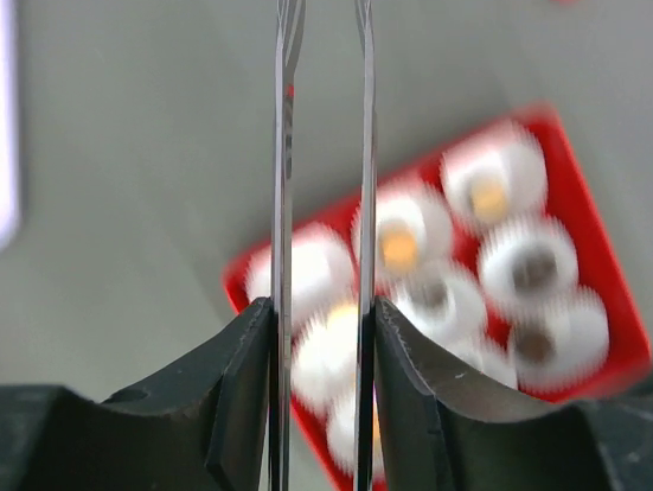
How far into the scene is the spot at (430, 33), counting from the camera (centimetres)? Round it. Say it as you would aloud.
thirty-five centimetres

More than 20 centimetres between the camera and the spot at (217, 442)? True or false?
false

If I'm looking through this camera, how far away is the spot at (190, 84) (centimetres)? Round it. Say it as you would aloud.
thirty-four centimetres

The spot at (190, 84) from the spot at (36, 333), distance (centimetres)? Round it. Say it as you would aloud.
twenty-two centimetres

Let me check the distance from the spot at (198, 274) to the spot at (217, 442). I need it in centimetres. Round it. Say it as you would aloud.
twenty-nine centimetres

